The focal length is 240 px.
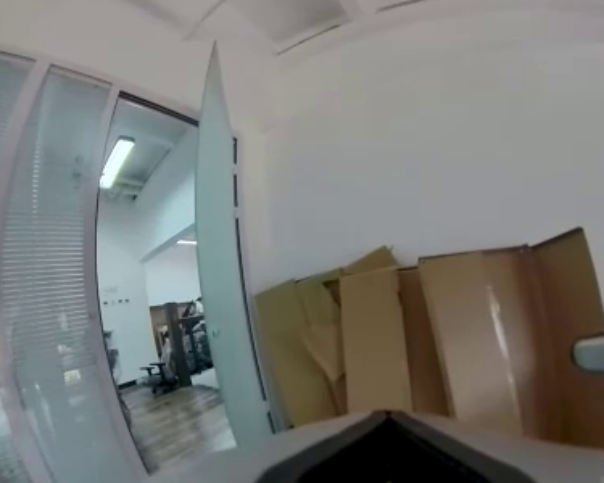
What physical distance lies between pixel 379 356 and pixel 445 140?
114.6 cm

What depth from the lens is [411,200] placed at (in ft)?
3.884

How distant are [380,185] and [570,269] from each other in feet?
3.368

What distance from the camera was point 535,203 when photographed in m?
0.805

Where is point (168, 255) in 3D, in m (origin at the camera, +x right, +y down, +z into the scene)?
(-2.279, 0.165, 4.161)

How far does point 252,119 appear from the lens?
1.886m

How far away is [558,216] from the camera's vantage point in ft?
2.392

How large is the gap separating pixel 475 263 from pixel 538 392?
2.159 ft

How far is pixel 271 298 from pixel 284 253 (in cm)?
36.1

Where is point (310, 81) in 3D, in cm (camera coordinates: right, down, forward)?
(0.3, -126.4, 184.9)

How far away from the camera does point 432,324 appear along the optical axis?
2.511 ft

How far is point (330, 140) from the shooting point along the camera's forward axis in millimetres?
1578

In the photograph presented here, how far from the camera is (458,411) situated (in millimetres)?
595

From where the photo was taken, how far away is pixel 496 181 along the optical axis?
0.934 m

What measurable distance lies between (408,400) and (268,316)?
87.5cm

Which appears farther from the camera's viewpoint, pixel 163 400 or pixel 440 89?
pixel 163 400

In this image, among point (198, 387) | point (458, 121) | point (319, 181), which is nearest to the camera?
point (458, 121)

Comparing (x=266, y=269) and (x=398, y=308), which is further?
(x=266, y=269)

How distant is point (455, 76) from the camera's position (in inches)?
45.29

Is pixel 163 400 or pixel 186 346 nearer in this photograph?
pixel 163 400

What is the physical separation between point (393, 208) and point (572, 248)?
0.876 meters

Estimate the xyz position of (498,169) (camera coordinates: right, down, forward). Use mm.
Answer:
(914, -403, 936)

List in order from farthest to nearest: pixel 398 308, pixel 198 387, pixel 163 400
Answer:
1. pixel 198 387
2. pixel 163 400
3. pixel 398 308
